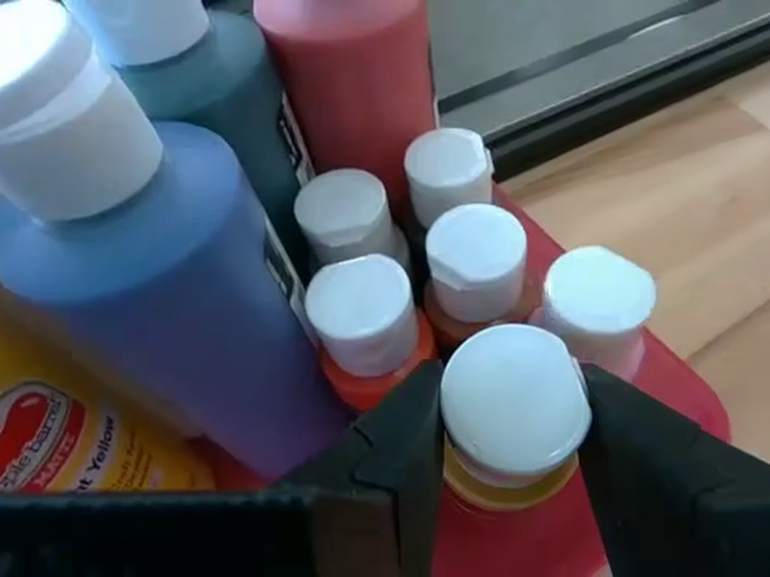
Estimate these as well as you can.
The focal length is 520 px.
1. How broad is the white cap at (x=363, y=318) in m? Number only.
0.024
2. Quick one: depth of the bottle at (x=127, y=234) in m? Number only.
0.093
